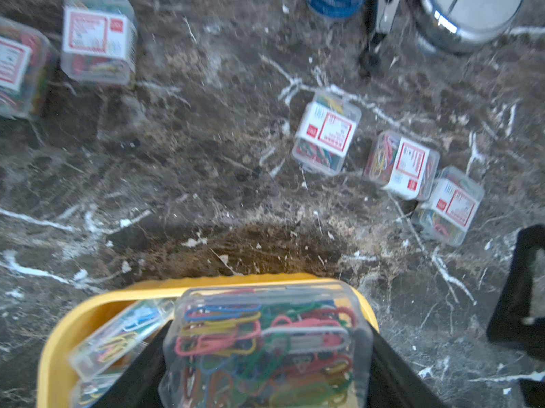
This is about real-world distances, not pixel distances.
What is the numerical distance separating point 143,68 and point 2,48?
10.1 centimetres

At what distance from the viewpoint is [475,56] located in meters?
0.29

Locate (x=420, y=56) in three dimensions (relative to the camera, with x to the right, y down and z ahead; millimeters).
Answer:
(176, -166, 278)

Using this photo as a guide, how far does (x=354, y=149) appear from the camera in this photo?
0.853 feet

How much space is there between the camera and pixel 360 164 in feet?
0.85

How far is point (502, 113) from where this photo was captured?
0.980ft

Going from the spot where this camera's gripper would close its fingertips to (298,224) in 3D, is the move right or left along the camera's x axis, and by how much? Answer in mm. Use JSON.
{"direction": "right", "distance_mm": 30}

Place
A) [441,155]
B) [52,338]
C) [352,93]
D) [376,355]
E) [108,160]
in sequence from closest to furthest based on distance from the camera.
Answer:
1. [376,355]
2. [52,338]
3. [108,160]
4. [352,93]
5. [441,155]

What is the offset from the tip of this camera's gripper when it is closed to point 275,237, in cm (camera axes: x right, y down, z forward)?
(0.6, -1.7, 14.6)

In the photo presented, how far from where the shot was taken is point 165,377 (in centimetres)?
6.5

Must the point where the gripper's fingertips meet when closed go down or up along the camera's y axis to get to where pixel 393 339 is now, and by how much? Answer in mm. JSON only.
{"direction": "down", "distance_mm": 94}

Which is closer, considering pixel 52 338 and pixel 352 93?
pixel 52 338

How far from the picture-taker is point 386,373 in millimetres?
63

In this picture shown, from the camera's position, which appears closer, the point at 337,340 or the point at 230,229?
the point at 337,340

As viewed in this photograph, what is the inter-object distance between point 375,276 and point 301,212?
110 mm

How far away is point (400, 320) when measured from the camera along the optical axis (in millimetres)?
266

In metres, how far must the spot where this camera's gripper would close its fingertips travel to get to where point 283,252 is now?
0.15

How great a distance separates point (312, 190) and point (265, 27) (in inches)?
6.71

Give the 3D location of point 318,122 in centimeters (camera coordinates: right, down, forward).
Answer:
(4.5, -7.5, 22.6)

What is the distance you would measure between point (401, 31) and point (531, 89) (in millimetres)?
195

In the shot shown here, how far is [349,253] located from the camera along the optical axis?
0.26 meters

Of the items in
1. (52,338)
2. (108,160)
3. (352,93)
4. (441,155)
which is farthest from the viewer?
(441,155)

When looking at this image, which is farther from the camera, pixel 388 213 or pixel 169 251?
pixel 388 213

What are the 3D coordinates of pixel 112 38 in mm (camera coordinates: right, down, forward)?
(-138, -133, 191)

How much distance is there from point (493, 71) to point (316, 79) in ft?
0.78

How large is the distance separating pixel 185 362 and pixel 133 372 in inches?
0.52

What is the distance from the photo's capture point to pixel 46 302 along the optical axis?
20.0 centimetres
